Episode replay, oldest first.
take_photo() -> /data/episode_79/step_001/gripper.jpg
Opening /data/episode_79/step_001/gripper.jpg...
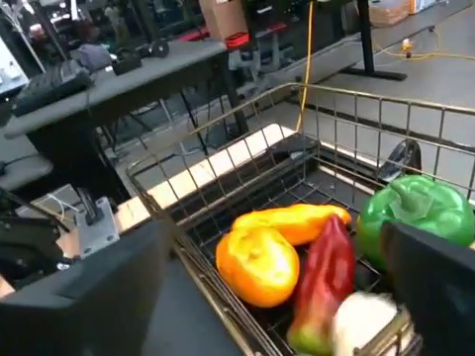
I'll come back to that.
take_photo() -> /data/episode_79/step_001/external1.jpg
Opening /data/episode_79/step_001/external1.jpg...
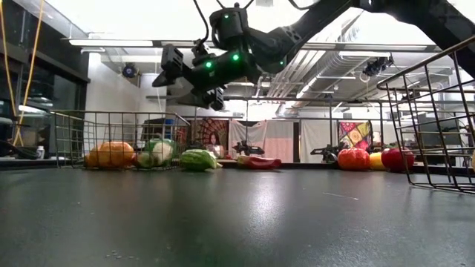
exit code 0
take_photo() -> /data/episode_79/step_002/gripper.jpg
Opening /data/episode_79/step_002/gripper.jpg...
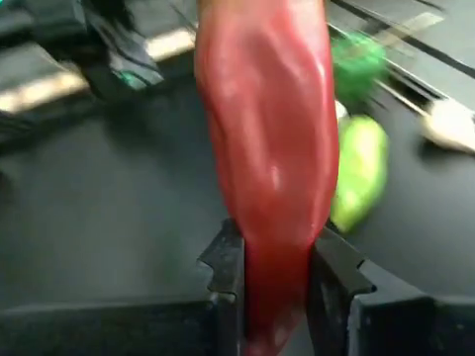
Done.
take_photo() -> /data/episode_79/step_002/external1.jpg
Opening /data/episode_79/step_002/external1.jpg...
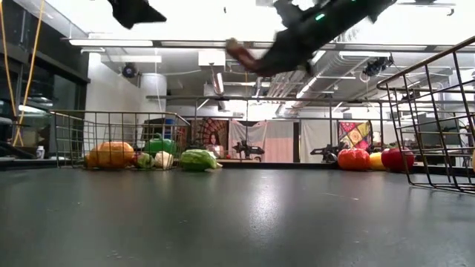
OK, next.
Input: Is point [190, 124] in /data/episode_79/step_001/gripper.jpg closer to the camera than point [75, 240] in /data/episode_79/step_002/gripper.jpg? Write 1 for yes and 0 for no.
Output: 0
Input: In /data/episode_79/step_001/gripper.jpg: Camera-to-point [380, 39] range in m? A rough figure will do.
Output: 3.8 m
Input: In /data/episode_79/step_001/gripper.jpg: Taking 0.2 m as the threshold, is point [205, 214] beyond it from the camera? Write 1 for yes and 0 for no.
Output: 1
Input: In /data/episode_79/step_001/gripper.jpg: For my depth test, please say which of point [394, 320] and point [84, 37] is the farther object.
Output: Point [84, 37]
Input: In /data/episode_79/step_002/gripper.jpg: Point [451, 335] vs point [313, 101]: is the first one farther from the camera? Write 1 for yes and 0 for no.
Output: 0
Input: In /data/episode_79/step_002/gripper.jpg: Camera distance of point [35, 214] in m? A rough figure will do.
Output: 0.4 m
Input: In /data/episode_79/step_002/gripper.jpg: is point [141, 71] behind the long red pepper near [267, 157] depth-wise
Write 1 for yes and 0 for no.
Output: 1
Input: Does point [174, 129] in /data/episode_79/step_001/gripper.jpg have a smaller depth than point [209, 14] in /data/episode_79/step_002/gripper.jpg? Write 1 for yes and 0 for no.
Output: 0
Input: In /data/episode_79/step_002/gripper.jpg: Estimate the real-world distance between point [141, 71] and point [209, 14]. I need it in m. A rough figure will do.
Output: 0.5 m
